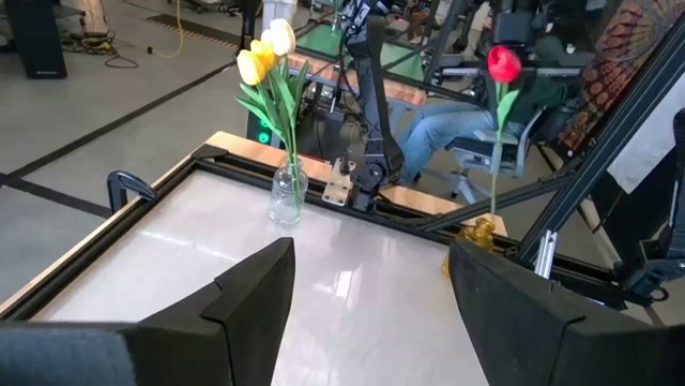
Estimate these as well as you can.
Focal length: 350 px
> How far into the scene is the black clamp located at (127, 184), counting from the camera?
About 0.62 m
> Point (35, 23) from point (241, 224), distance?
About 3.13 m
